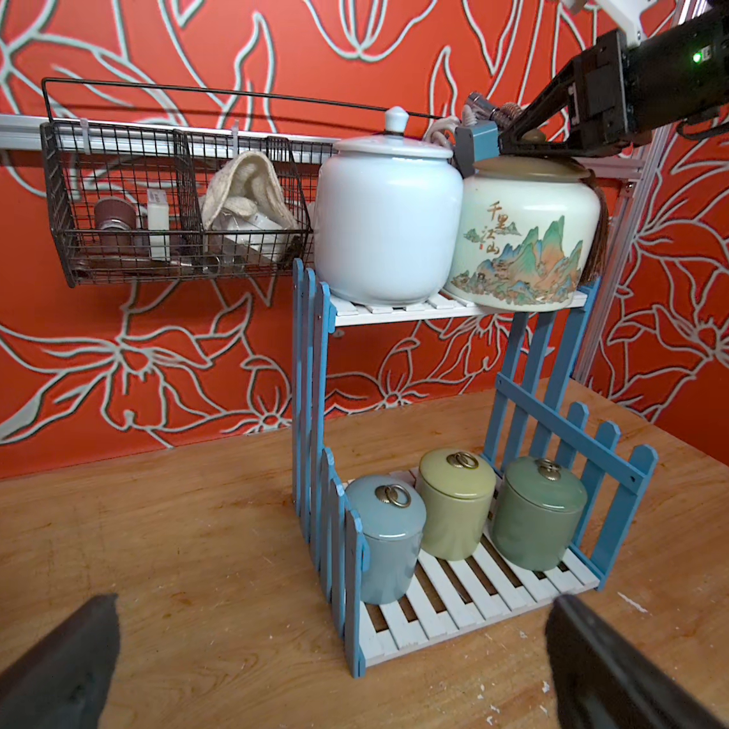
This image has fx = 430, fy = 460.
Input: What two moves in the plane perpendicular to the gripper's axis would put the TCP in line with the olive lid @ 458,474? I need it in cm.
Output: Move 13.5 cm right and 20.1 cm down.
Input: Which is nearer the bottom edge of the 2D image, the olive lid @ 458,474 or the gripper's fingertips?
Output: The gripper's fingertips are nearer the bottom of the 2D image than the olive lid @ 458,474.
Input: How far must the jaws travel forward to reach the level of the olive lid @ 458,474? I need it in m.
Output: The olive lid @ 458,474: 0.288 m.
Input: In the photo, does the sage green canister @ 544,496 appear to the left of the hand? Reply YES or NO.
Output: NO
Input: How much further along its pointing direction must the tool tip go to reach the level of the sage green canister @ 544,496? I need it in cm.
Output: Close to 26.9 cm.
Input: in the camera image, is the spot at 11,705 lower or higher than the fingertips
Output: In the camera image, the spot at 11,705 appears lower than the fingertips.
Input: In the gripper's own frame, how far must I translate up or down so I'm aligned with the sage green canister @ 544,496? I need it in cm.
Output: Move the gripper 21.2 cm down.
